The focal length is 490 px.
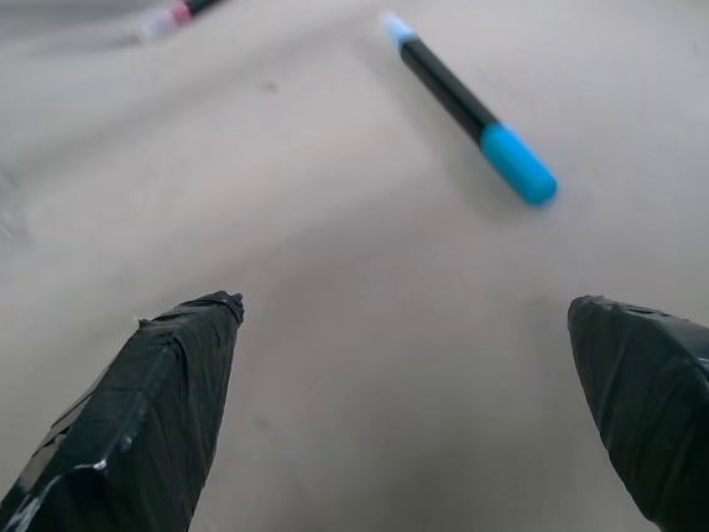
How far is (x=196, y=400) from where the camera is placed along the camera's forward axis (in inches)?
2.90

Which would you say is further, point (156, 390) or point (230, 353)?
point (230, 353)

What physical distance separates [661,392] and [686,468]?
1.0 cm

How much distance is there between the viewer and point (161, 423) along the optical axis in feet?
0.204

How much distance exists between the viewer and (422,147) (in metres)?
0.157

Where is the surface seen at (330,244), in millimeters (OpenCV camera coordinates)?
(-6, -6, 130)

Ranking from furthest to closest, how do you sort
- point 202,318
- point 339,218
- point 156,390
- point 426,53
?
point 426,53 > point 339,218 > point 202,318 > point 156,390

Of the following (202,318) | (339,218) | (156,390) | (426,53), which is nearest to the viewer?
(156,390)

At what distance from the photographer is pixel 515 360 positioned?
0.093 metres

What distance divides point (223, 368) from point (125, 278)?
6.0 cm

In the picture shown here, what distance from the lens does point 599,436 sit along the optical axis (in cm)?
8.0

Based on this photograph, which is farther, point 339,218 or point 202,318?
point 339,218

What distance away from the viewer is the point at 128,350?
0.225 feet

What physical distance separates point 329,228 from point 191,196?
49 millimetres

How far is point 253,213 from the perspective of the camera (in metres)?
0.144

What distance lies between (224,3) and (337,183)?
158mm

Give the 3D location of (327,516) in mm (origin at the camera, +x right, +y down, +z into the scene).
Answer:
(-4, 40, 76)

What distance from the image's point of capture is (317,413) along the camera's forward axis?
9.0 centimetres

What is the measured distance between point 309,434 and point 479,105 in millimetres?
123

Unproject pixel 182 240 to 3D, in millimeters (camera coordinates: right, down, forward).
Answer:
(-49, -7, 139)

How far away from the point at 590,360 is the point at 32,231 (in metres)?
0.157

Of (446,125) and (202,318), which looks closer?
(202,318)

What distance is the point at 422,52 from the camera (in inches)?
7.45
